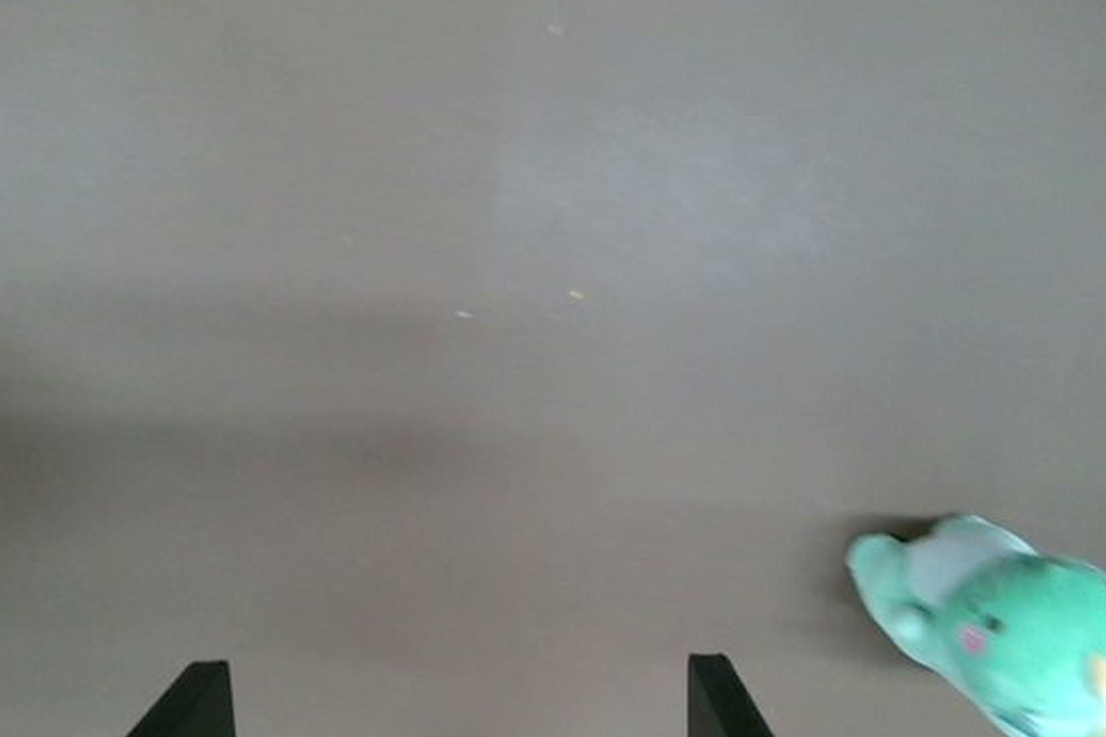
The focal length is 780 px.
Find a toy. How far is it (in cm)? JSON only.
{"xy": [1033, 636], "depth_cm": 40.8}
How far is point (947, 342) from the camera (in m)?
0.548
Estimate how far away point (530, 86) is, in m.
0.523
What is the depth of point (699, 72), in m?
0.518
